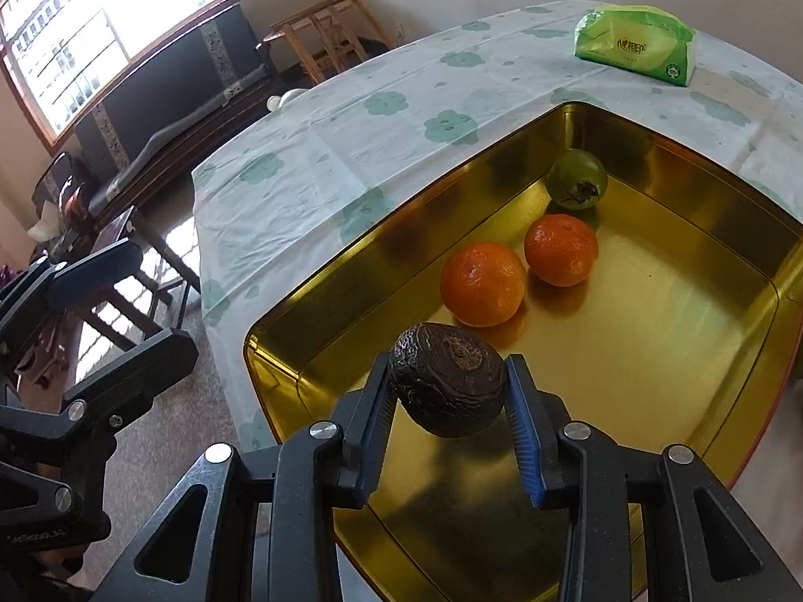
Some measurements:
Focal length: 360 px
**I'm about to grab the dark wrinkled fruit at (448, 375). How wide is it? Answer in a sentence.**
To fit around the dark wrinkled fruit at (448, 375), the fingers should spread 3.6 centimetres.

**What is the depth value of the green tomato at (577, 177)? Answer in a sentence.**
From where the picture was taken, the green tomato at (577, 177) is about 18.4 centimetres away.

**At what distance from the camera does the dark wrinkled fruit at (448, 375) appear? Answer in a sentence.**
The dark wrinkled fruit at (448, 375) is at a depth of 10.2 centimetres.

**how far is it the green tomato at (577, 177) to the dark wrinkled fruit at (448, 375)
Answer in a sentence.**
The vector from the green tomato at (577, 177) to the dark wrinkled fruit at (448, 375) has a length of 13.6 centimetres.

